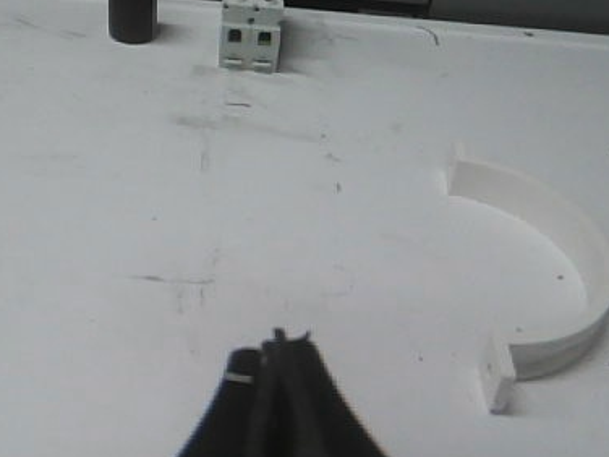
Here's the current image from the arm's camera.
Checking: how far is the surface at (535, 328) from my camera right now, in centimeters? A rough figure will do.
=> 34 centimeters
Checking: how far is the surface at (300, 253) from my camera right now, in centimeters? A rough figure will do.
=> 36 centimeters
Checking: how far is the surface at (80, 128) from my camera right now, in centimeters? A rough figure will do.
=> 41 centimeters
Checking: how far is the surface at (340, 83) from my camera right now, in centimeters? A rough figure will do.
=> 48 centimeters
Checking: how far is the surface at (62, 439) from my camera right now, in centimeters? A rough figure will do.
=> 27 centimeters
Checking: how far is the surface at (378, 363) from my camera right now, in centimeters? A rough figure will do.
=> 31 centimeters
